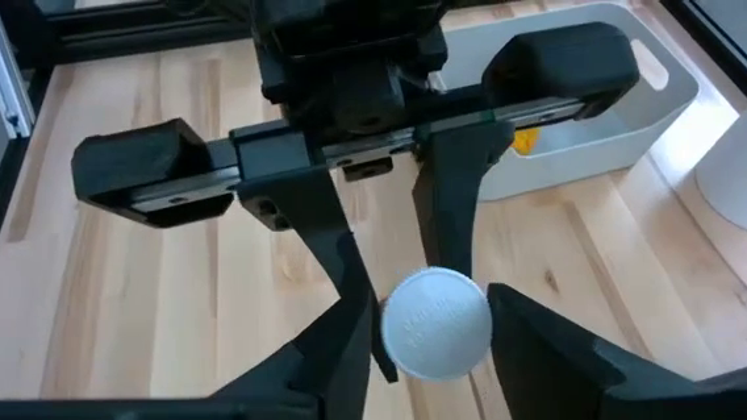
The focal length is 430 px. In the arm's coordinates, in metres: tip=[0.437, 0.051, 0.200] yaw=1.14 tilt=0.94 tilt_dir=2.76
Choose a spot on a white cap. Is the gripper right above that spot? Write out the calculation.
White cap: at (435, 314)
Where the gripper would land: (437, 307)
Offset right in the picture ≈ -0.001 m
Offset up in the picture ≈ -0.005 m
Picture right, in the arm's axes = (cos(yaw), sin(yaw)) = (cos(1.14), sin(1.14)) = (0.418, 0.909)
Picture up, in the arm's axes = (-sin(yaw), cos(yaw)) = (-0.909, 0.418)
Move = offset right × picture right + offset up × picture up = -0.001 × (0.418, 0.909) + (-0.005) × (-0.909, 0.418) = (0.004, -0.003) m
Goal = tip + move = (0.437, 0.051) + (0.004, -0.003) = (0.441, 0.048) m
Distance to move = √(0.004² + (-0.003)²) = 0.005 m
Lined up (within 0.02 m)? 0.005 < 0.02, so yes
